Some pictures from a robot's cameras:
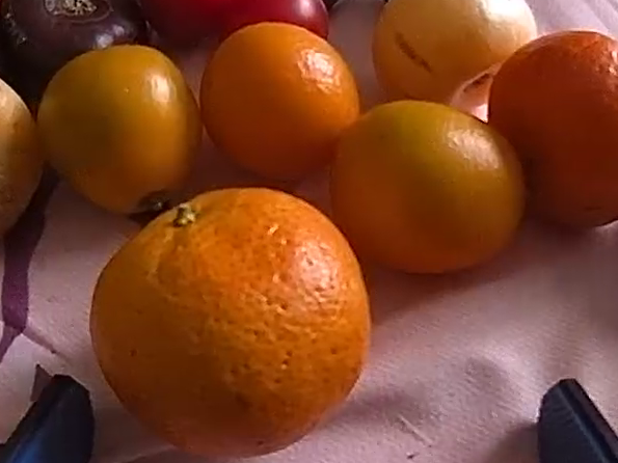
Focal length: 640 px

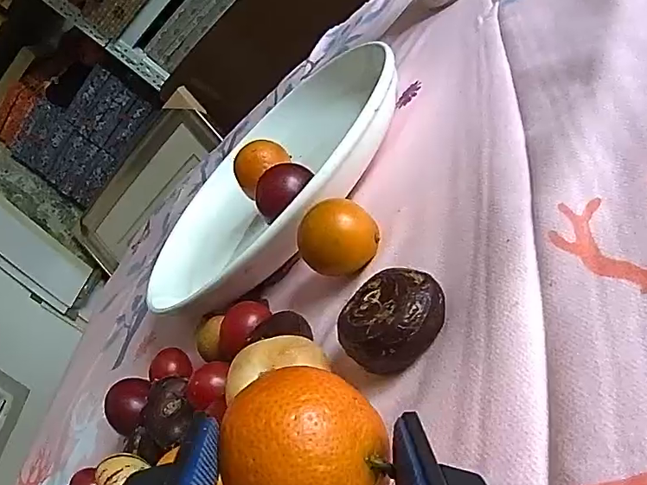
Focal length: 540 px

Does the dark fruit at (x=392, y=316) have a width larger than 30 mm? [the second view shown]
yes
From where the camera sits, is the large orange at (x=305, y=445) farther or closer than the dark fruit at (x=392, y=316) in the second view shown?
closer
